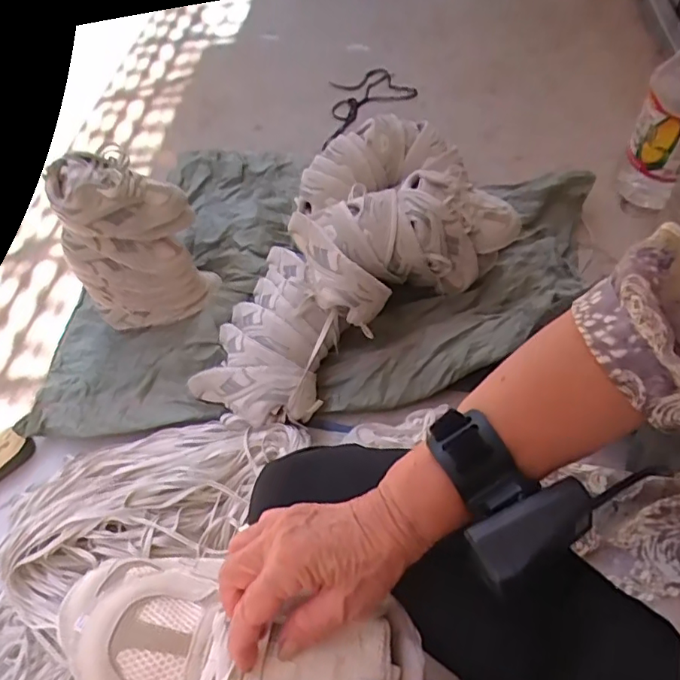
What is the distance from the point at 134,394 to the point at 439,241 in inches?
23.85

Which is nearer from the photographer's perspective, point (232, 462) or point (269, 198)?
point (232, 462)

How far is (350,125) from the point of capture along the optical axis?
1.667 metres

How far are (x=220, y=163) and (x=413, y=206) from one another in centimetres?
63.4

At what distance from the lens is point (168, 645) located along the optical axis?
13.18 inches

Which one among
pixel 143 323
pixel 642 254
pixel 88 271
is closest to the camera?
pixel 642 254

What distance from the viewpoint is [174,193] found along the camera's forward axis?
3.308 ft

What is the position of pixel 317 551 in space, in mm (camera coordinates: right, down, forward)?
(-12, 117, 304)

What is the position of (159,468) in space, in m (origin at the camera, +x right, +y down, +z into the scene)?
(-0.262, 0.186, 0.802)

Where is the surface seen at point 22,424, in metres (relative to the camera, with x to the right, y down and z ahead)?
(-0.549, 0.146, 0.955)

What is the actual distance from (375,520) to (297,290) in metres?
0.656

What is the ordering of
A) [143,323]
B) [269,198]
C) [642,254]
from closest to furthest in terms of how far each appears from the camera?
[642,254] → [143,323] → [269,198]

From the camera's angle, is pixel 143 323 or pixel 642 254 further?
pixel 143 323

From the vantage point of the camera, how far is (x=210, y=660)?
1.085 ft

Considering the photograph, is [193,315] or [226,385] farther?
[193,315]

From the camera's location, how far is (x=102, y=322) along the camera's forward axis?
45.11 inches

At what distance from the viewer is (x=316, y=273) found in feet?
2.945

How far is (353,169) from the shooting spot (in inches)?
43.18

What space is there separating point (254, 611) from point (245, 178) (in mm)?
1189

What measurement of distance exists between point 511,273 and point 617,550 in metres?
0.844

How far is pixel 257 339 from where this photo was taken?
0.907 metres

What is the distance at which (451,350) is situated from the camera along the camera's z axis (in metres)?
0.922

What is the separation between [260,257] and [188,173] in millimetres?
383
